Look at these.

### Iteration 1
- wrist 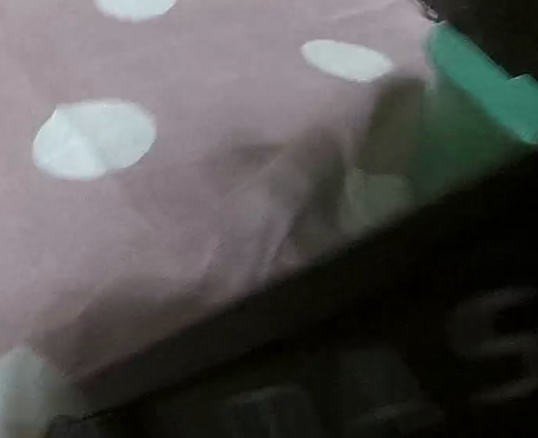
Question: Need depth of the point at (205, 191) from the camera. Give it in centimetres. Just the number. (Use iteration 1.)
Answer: 22.4

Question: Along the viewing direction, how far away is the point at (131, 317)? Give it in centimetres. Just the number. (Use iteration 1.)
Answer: 13.7


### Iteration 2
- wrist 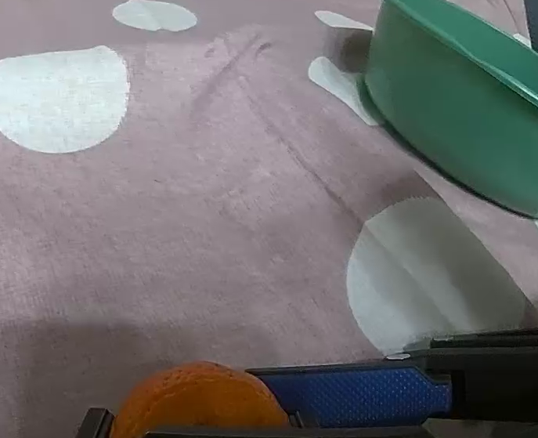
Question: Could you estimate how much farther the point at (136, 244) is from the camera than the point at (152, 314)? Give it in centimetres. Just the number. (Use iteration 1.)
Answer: 5.5


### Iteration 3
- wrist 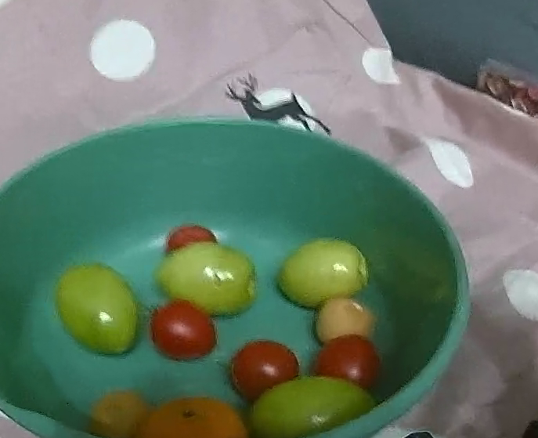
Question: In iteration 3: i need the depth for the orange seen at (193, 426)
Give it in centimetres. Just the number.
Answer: 15.3

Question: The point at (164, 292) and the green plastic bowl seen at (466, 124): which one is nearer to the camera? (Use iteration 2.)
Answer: point at (164, 292)

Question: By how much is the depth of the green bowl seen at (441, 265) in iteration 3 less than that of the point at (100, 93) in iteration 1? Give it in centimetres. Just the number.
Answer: 8.4

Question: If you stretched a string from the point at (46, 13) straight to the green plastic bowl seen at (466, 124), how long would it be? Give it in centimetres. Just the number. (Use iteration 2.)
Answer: 29.7

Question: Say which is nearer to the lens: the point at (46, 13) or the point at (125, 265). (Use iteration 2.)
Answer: point at (125, 265)

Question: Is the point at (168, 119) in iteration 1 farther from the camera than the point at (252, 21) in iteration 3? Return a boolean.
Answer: false

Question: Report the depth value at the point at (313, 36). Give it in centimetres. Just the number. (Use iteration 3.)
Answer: 50.3

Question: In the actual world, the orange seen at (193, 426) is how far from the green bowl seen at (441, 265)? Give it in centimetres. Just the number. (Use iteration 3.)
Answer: 11.8

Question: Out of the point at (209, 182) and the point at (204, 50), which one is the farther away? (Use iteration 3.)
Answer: point at (204, 50)

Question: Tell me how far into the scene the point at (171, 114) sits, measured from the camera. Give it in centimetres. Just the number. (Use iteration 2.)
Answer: 22.6

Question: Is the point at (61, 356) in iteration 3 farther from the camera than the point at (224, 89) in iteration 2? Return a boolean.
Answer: false

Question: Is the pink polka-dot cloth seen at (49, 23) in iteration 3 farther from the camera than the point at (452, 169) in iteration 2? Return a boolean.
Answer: true

